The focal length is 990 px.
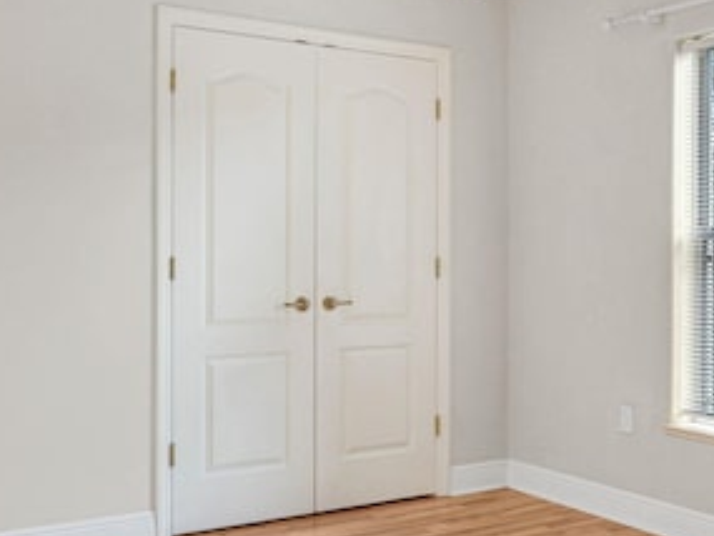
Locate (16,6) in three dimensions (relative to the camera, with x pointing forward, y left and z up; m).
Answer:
(4.04, 1.29, 1.00)

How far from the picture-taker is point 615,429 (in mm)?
4394

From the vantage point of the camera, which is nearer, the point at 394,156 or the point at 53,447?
the point at 53,447

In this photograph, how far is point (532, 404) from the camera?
4957mm

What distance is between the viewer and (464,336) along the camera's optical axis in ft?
16.5

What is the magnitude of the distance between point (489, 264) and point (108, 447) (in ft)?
6.75

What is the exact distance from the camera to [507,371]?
202 inches

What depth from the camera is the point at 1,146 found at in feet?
13.2

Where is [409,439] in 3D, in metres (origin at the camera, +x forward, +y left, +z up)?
(4.88, -0.26, -0.85)

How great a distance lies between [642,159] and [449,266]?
3.85 ft

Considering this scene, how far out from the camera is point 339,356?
470cm

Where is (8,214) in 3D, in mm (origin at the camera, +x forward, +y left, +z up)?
(4014, 1316, 202)

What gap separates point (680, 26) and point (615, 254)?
1.03 meters

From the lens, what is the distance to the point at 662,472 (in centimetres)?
412

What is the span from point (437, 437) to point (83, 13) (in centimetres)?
250

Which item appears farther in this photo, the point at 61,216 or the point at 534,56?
the point at 534,56

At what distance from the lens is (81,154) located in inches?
164

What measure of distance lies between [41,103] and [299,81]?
3.66 feet

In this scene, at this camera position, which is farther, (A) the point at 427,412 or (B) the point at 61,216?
(A) the point at 427,412

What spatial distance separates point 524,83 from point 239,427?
2.21 meters

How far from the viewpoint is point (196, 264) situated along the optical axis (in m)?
4.39
